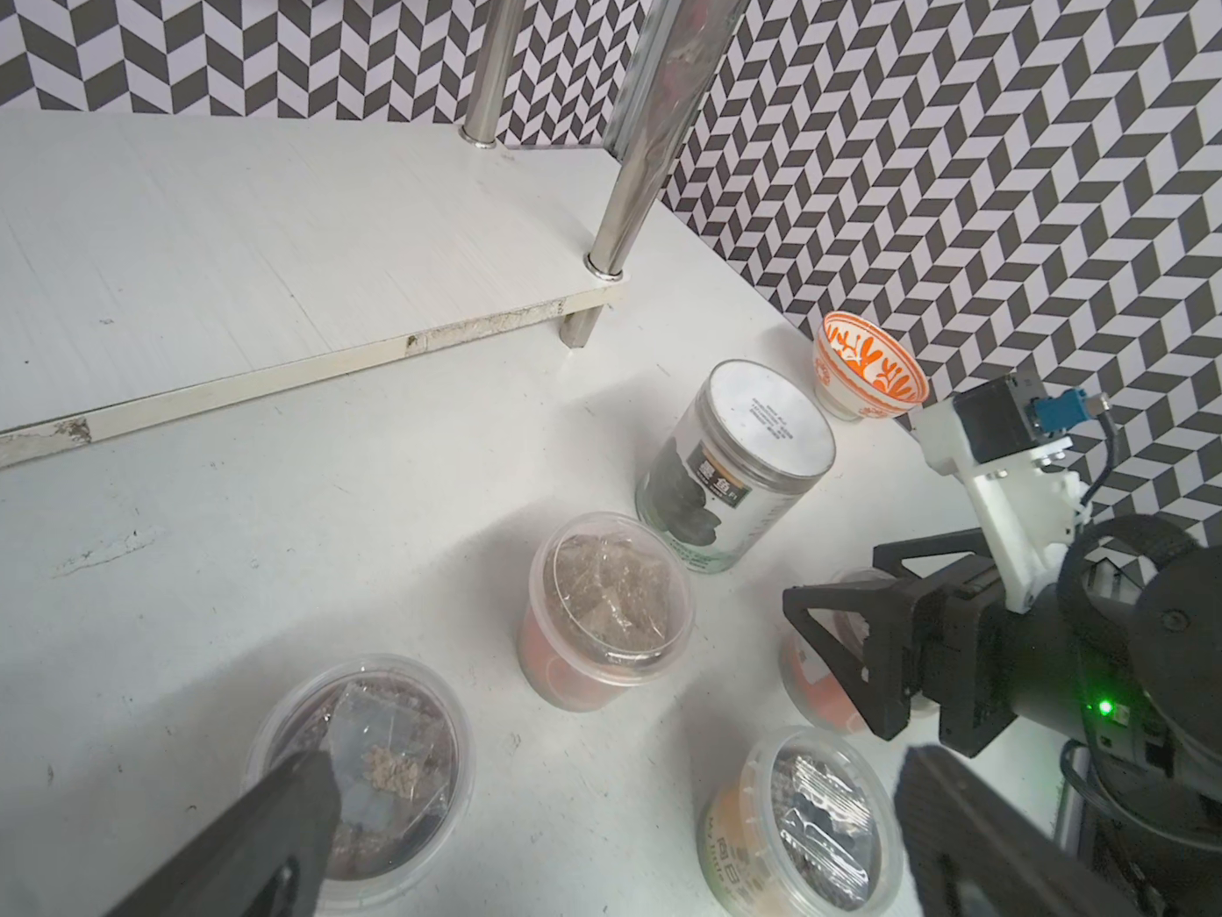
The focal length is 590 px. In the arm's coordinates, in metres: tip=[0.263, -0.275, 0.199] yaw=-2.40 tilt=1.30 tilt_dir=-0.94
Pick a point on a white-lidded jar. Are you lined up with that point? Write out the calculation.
White-lidded jar: at (746, 454)
Going straight down, the gripper lands: below the picture
Error right in the picture ~ 0.122 m
Error up in the picture ~ 0.182 m
Picture right, in the arm's axes = (cos(yaw), sin(yaw)) = (cos(-2.40), sin(-2.40)) = (-0.737, -0.675)
Picture up, in the arm's axes = (-sin(yaw), cos(yaw)) = (0.675, -0.737)
Move = error right * picture right + error up * picture up = 0.122 * (-0.737, -0.675) + 0.182 * (0.675, -0.737) = (0.033, -0.216) m
Goal = tip + move = (0.263, -0.275) + (0.033, -0.216) = (0.296, -0.491) m
Length of the move = sqrt(0.033**2 + (-0.216)**2) = 0.219 m
Lined up (within 0.02 m)? 0.219 >= 0.02, so no
